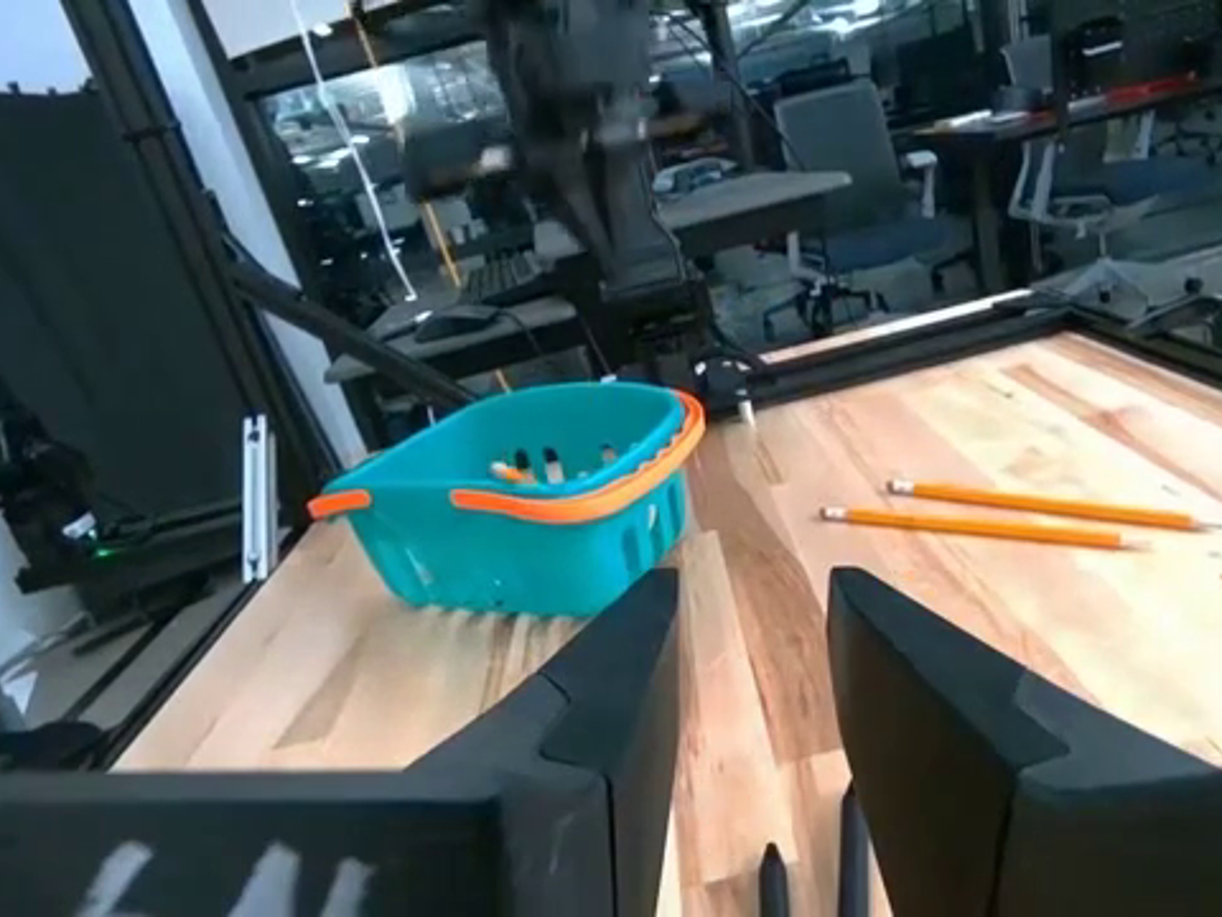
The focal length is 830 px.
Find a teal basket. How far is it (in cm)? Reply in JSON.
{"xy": [512, 513], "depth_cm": 43.8}
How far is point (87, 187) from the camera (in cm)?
220.6
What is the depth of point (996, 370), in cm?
72.3
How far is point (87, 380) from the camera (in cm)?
201.7
